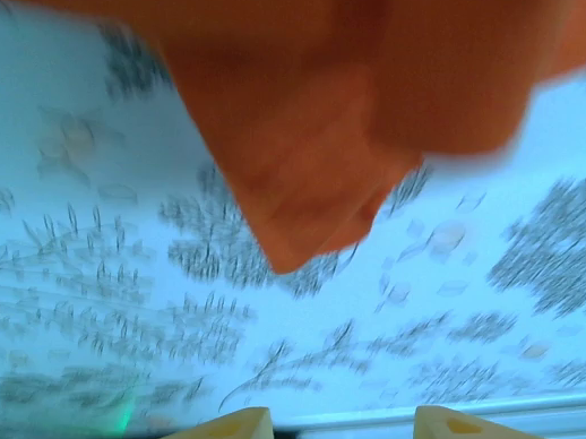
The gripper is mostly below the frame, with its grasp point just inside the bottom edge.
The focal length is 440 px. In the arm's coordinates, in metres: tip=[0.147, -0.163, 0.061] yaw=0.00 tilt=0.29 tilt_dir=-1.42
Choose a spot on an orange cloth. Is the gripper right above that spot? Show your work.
Orange cloth: pixel (320, 94)
Where the gripper would land: (333, 265)
Offset right in the image ≈ -0.002 m
Offset up in the image ≈ 0.056 m
Image right, in the arm's axes = (cos(yaw), sin(yaw)) = (cos(0.00), sin(0.00)) = (1.000, 0.000)
Image up, in the arm's axes = (-sin(yaw), cos(yaw)) = (0.000, 1.000)
Move = offset right · image right + offset up · image up = -0.002 · (1.000, 0.000) + 0.056 · (0.000, 1.000) = (-0.002, 0.056) m
Goal = tip + move = (0.147, -0.163) + (-0.002, 0.056) = (0.145, -0.107) m
Length of the move = √((-0.002)² + 0.056²) = 0.056 m
Lined up (within 0.02 m)? 0.056 ≥ 0.02, so no
